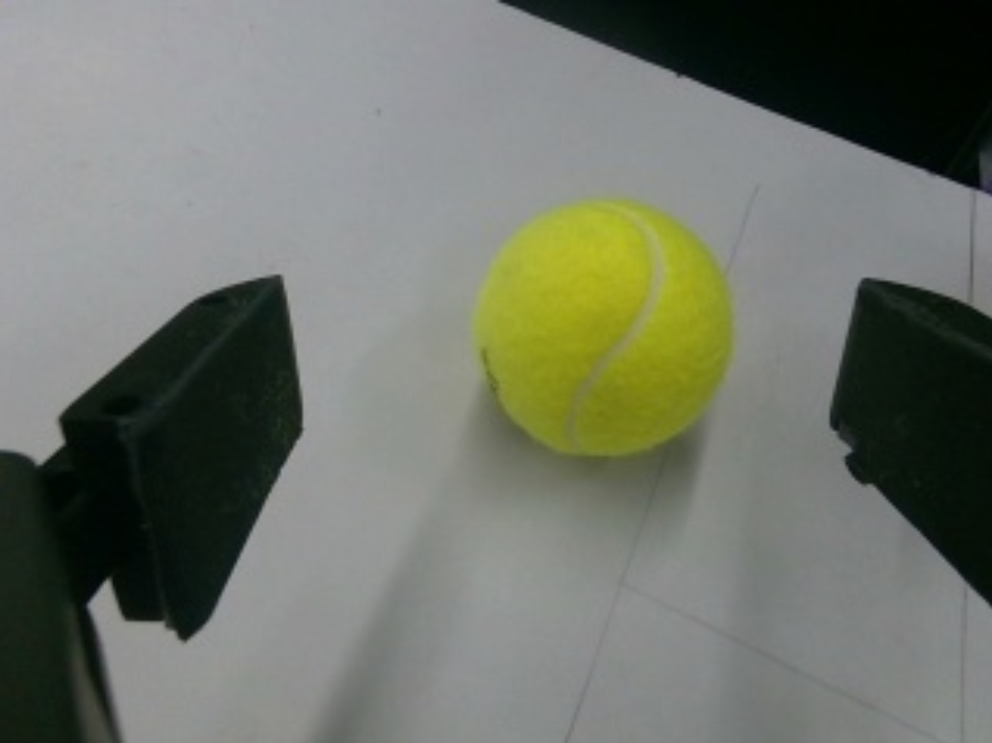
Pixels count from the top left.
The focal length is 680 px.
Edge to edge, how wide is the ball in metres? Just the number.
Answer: 0.063
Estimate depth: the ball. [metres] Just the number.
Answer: 0.148
